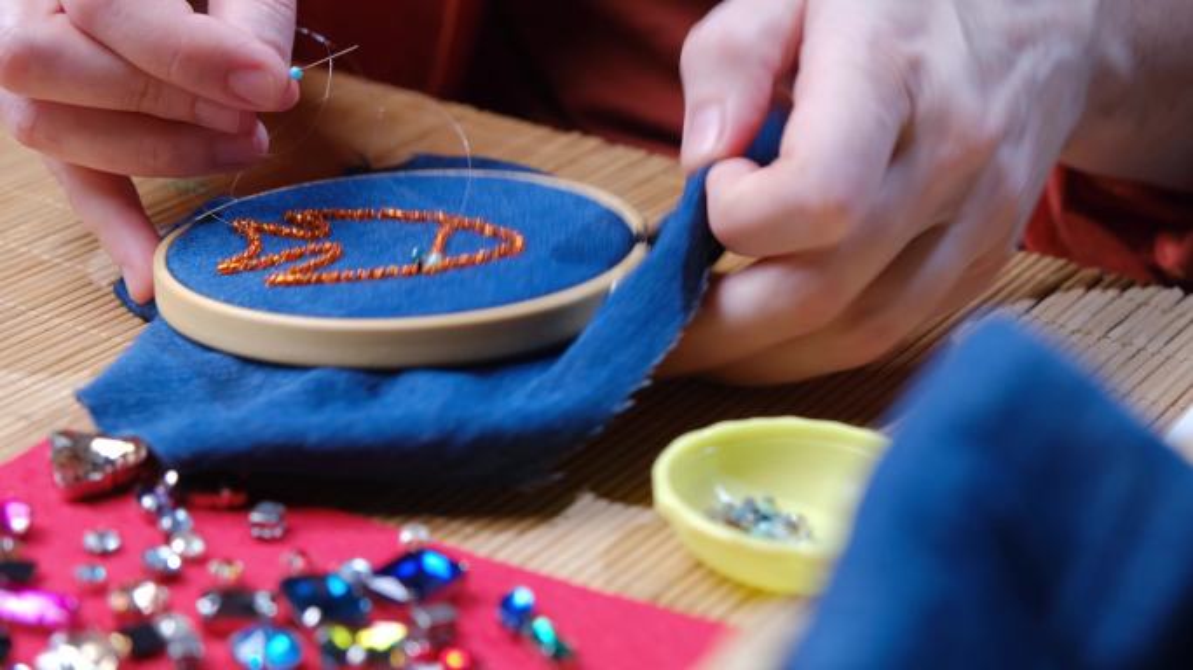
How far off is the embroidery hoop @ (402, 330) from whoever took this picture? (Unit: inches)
About 23.0 in.
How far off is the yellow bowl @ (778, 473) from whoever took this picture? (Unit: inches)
About 22.4 in.
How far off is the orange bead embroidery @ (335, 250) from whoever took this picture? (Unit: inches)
About 24.7 in.
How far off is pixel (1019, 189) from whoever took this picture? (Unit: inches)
About 24.5 in.
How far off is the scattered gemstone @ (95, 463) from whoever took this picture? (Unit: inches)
About 22.1 in.
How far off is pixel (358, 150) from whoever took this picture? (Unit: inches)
About 29.7 in.
